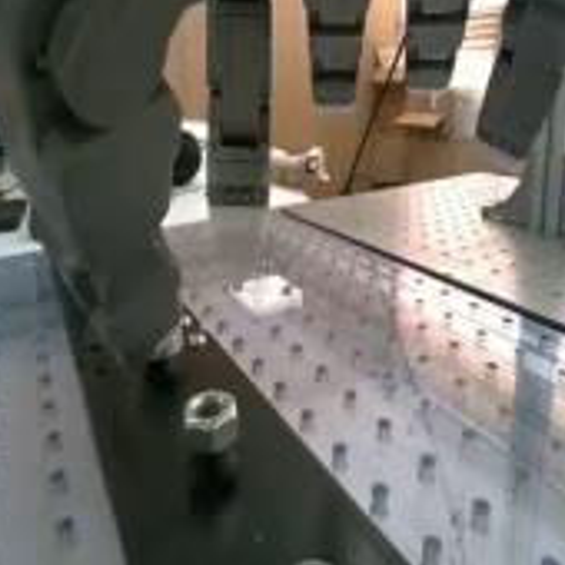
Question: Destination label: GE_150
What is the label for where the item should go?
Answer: The destination label is GE_150.

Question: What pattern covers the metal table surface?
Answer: Rows of small holes

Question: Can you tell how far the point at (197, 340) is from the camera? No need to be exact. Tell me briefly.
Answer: Somewhere near 26 cm.

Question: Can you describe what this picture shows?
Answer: A dark robotic hand reaches down beside a shiny metal hex nut on a black strip, with perforated metal table surfaces and a small white piece behind it.

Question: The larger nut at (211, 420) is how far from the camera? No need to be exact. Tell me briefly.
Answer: Looks like 17 cm.

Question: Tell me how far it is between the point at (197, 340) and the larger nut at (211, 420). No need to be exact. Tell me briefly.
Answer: That's roughly 10 cm.

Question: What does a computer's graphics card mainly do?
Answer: It processes and renders images for display on a screen.

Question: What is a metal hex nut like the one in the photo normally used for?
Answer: Fastening onto a bolt

